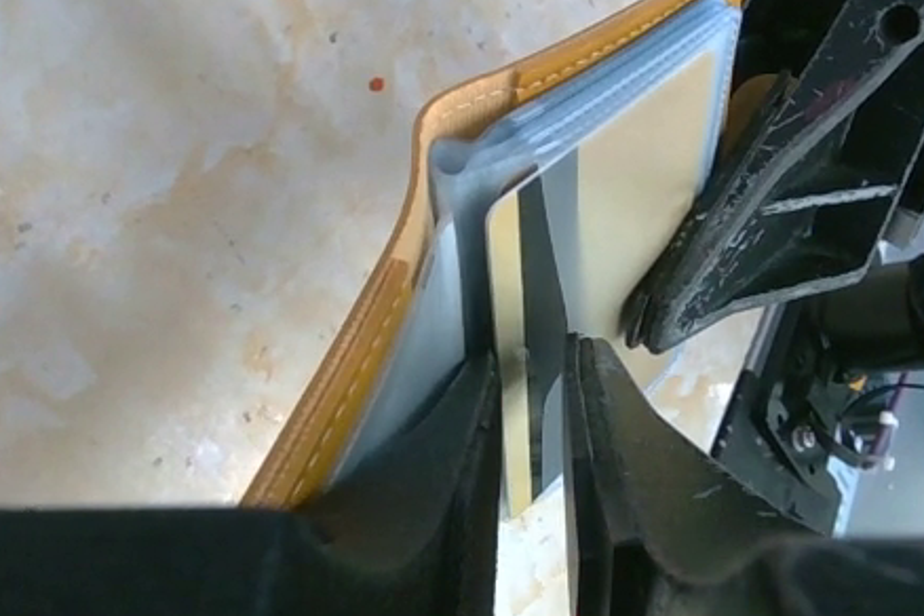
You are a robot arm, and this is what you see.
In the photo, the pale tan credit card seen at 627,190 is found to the right of the gripper.
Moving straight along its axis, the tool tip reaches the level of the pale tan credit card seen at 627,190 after 0.022 m.
